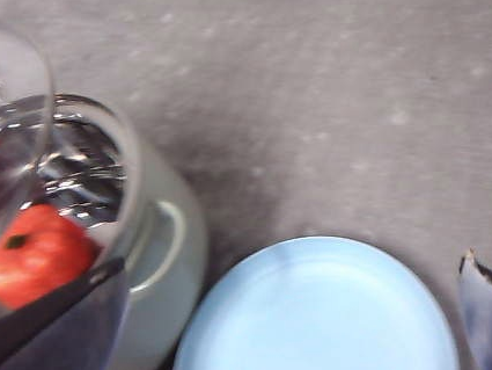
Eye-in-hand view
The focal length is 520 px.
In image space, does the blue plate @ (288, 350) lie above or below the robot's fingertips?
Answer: Below
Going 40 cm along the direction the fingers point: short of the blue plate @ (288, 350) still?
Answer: No
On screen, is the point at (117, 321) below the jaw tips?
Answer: Yes
